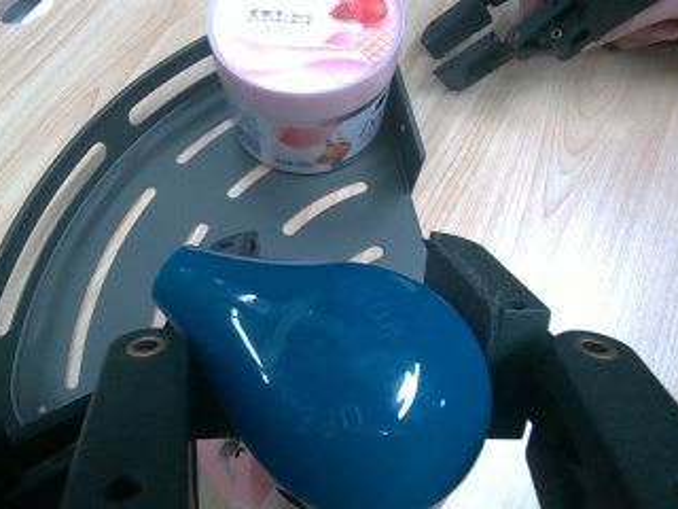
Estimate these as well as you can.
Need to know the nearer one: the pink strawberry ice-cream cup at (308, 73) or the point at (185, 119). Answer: The pink strawberry ice-cream cup at (308, 73).
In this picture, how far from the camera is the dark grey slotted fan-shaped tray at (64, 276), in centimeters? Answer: Roughly 23.8 centimeters.
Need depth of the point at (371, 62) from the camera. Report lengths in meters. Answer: Roughly 0.214 meters.
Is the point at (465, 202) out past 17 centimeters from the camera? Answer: Yes.
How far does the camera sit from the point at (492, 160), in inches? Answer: Roughly 11.0 inches.
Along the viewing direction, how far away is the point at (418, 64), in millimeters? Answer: Roughly 306 millimeters.
